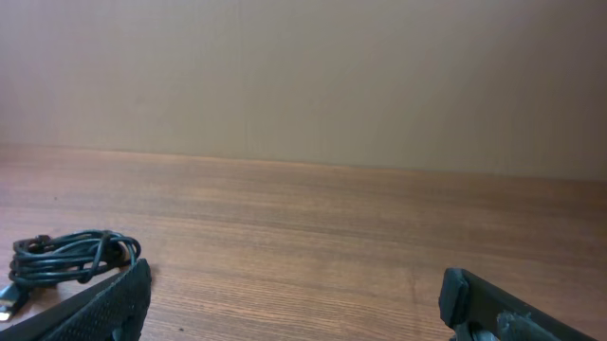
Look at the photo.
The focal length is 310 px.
1. Camera-to-spot at pixel (524, 71) range?
Maybe 51.5cm.
2. depth from camera for the spot at pixel (299, 204)
Roughly 49.3cm from the viewpoint.
3. How far is the spot at pixel (139, 98) from where the picture was taken?
The spot at pixel (139, 98) sits about 64.1cm away.
4. Estimate the real-world distance between the spot at pixel (411, 255) and the spot at pixel (173, 244).
roughly 30.5cm
5. Along the viewing direction, how far away is the spot at pixel (212, 140)?
About 65.6cm from the camera.
6. The spot at pixel (411, 255) vs the spot at pixel (324, 223): is the first one nearer the camera? Yes or no?
yes
7. Distance, the spot at pixel (139, 98) to the spot at pixel (324, 223)?
Somewhere around 47.7cm.
8. what is distance between the spot at pixel (299, 204) and the spot at pixel (524, 71)
Roughly 44.2cm in a straight line.
